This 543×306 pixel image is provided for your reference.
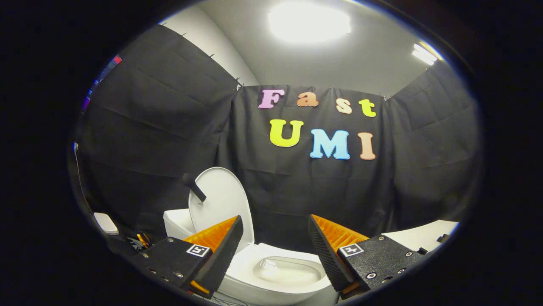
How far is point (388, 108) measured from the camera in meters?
1.094

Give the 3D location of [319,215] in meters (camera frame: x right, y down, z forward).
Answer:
(0.353, 0.542, 1.040)

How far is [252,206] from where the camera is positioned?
1151 mm

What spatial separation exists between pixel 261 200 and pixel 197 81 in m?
1.449

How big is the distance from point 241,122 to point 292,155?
66.4 cm

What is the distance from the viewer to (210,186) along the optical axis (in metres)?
0.429

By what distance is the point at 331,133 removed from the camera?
3.898 feet

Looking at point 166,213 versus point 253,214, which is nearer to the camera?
point 166,213

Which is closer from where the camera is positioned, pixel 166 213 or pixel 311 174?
pixel 166 213

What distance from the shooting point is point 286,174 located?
1168 mm

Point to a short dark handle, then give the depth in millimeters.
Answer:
(194,186), 331 millimeters

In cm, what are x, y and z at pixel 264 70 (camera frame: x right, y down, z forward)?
(-26.7, -207.0, 229.4)

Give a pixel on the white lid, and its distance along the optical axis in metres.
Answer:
(220, 204), 0.456 metres

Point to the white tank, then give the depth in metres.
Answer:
[178, 222], 0.336 metres

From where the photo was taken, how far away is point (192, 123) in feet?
3.394

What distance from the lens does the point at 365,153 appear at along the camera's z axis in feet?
3.533

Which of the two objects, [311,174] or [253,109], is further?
[253,109]

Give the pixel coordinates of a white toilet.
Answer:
(271, 280)

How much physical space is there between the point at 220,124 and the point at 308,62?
2.022 metres

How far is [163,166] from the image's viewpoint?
2.556 ft

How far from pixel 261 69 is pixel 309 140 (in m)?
2.260
